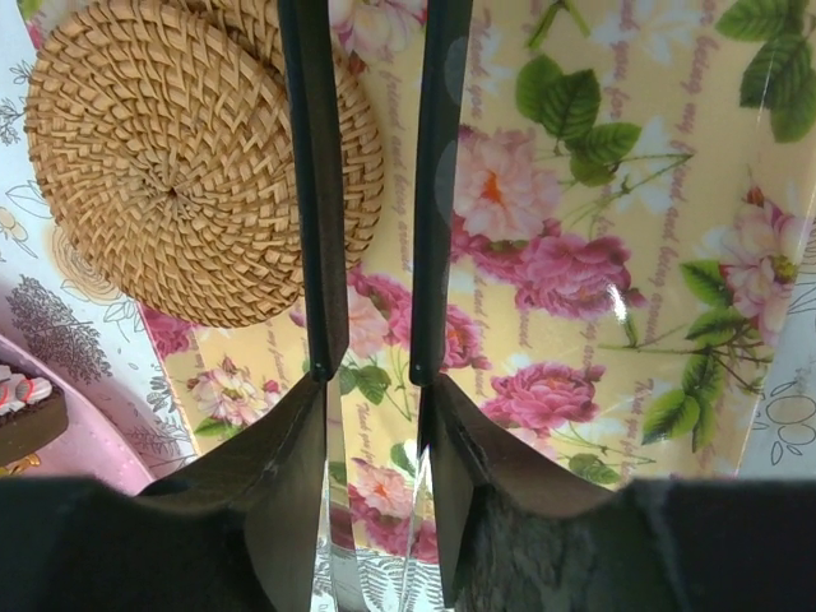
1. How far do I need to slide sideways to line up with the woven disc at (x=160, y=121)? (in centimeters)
Left: 6.5 centimeters
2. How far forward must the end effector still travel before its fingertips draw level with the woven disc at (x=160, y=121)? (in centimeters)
Around 6.7 centimeters
